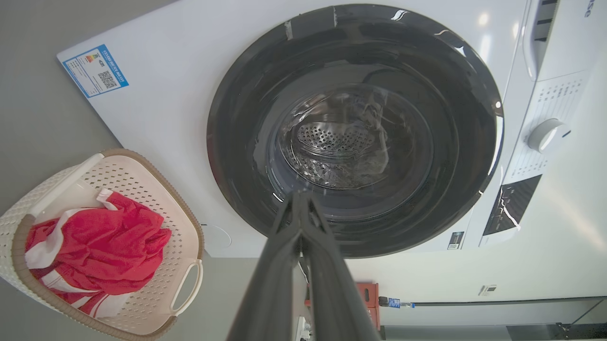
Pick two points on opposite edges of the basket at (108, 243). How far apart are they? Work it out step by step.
Real size ~ 24.4 cm
Edges: (55, 309), (163, 177)
Size in pixels = sqrt((163 - 55)**2 + (309 - 177)**2) = 171 px
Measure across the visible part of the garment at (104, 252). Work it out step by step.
Real size ~ 18.3 cm
Edges: (56, 218), (147, 282)
Size in pixels = sqrt((147 - 56)**2 + (282 - 218)**2) = 111 px
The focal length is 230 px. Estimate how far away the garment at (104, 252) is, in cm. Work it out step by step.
Distance from the camera = focal length * real size / size in pixels = 230 * 18.3 / 111 = 37.9 cm
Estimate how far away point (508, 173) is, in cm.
41.3
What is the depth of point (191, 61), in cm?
36.1
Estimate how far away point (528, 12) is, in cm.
26.5
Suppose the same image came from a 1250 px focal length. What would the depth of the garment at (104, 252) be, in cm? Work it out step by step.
Distance from the camera = focal length * real size / size in pixels = 1250 * 18.3 / 111 = 206.1 cm
